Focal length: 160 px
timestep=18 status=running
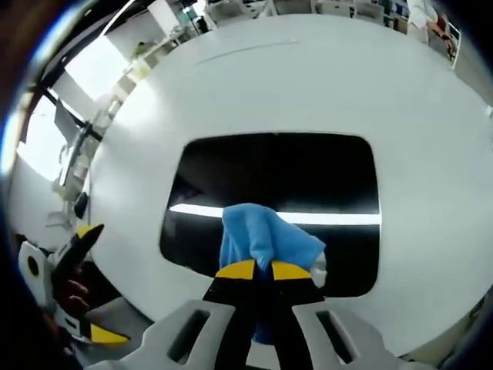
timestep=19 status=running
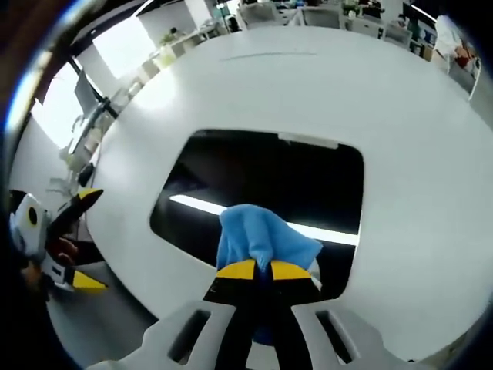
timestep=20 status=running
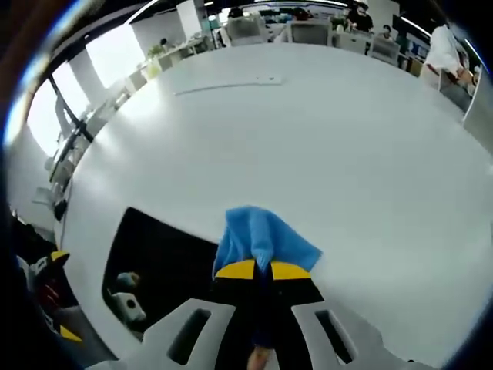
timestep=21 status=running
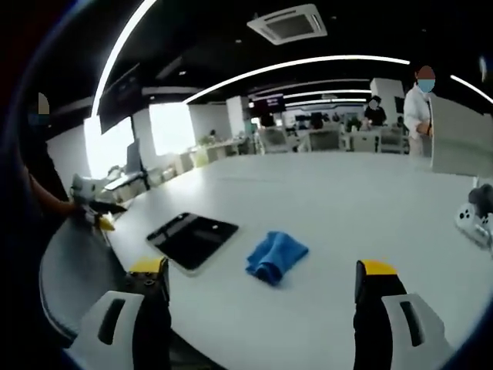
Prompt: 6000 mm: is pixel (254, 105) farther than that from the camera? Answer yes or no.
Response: No

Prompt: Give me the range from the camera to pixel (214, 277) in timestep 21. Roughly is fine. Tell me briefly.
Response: Looks like 235 mm.

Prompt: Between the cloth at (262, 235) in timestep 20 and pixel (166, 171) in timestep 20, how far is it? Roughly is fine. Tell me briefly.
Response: Straight line: 172 mm.

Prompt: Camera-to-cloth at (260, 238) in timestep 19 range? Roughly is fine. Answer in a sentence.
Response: I'd say 115 mm.

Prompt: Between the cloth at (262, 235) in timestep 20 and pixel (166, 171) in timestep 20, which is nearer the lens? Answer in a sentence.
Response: The closer one is the cloth at (262, 235) in timestep 20.

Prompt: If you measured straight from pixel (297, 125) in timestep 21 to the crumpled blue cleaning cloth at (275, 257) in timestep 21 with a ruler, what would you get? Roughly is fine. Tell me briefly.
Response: About 5898 mm apart.

